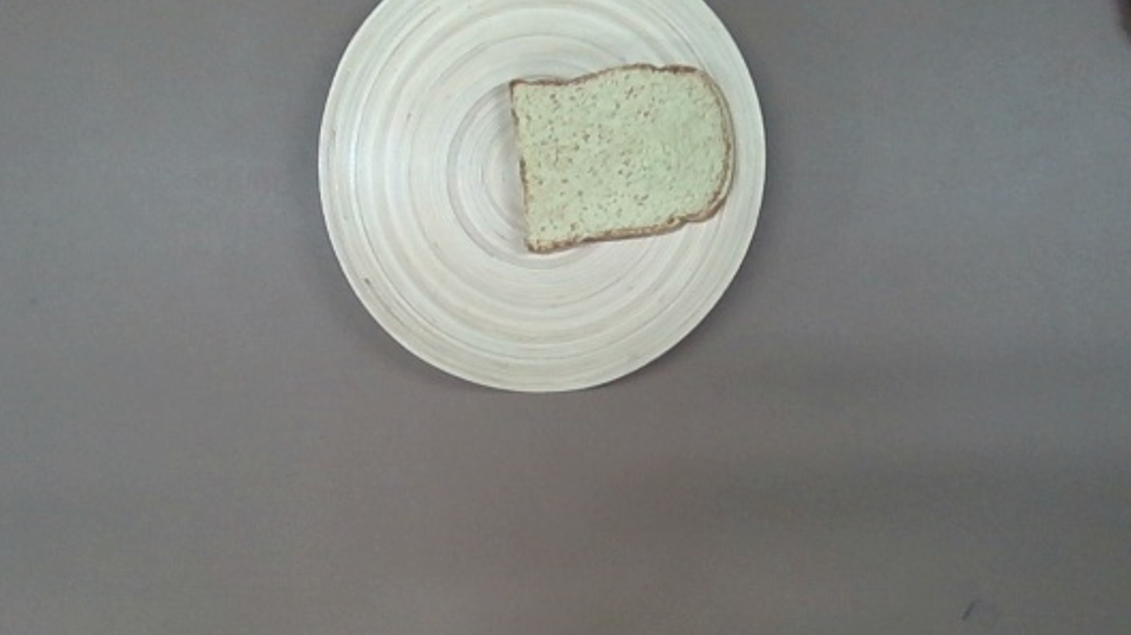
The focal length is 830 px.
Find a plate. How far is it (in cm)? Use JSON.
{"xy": [420, 193], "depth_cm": 58.6}
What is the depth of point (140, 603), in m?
0.662
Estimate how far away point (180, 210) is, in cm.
61.1
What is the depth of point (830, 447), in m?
0.620
